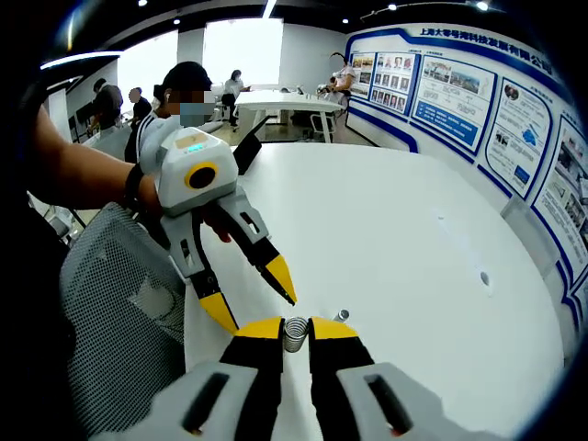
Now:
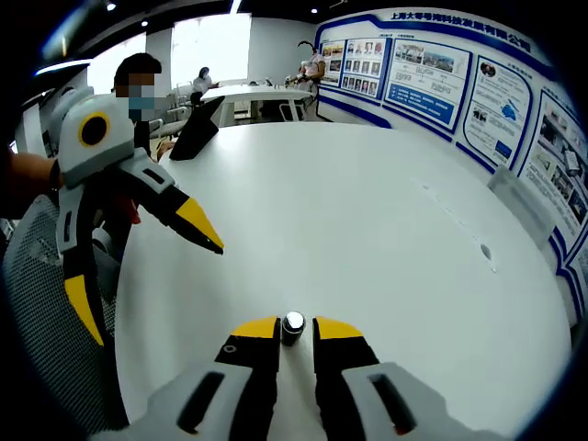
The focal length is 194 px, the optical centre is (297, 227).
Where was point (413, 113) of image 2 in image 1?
[439, 132]
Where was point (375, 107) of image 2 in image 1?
[402, 123]
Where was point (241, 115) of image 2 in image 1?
[271, 120]
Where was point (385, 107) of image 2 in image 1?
[412, 123]
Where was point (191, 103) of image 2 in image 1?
[222, 104]
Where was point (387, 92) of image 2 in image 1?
[414, 109]
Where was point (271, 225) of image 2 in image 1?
[313, 245]
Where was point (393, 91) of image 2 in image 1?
[420, 108]
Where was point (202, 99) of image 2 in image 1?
[236, 104]
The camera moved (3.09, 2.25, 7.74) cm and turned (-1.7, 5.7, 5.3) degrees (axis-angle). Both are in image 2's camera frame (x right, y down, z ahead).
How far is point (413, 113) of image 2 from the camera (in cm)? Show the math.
In image 1: (439, 132)
Lens distortion: too large to triangulate
Depth ≈ 175.1 cm
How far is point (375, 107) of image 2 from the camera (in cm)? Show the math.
In image 1: (402, 123)
Lens distortion: too large to triangulate
Depth ≈ 228.7 cm
